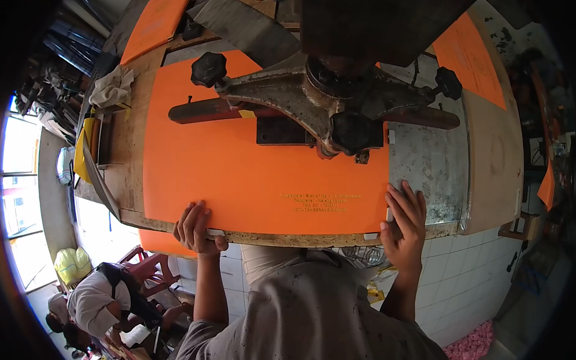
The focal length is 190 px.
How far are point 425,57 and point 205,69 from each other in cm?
47.6

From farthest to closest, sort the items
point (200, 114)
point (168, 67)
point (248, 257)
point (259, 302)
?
point (248, 257)
point (168, 67)
point (259, 302)
point (200, 114)

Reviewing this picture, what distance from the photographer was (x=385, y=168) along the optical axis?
12.18 inches

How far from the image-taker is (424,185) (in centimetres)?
30.6

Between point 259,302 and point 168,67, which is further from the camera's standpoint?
point 168,67

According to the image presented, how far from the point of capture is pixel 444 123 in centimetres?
23.0

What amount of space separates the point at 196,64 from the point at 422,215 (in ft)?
1.34

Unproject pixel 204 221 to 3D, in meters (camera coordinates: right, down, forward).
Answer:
(-0.152, 0.075, 0.315)

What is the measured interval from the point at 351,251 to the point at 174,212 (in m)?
0.51

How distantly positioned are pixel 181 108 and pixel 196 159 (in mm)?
106

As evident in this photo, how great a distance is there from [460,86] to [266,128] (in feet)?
0.88

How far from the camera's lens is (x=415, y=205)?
0.29m

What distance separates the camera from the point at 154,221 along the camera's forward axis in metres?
0.34

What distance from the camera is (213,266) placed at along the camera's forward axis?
14.26 inches

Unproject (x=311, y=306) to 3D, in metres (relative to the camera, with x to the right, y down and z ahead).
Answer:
(0.037, 0.208, 0.261)

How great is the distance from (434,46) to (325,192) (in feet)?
1.58

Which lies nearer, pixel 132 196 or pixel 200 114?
pixel 200 114

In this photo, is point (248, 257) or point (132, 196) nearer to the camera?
point (132, 196)

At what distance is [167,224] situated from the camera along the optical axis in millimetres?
340

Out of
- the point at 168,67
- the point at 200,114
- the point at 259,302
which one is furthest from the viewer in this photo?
the point at 168,67

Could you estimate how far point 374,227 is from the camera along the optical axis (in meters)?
0.31

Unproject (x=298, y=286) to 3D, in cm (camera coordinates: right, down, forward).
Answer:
(2.1, 22.4, 35.6)

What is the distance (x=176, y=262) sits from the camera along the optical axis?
127.6cm
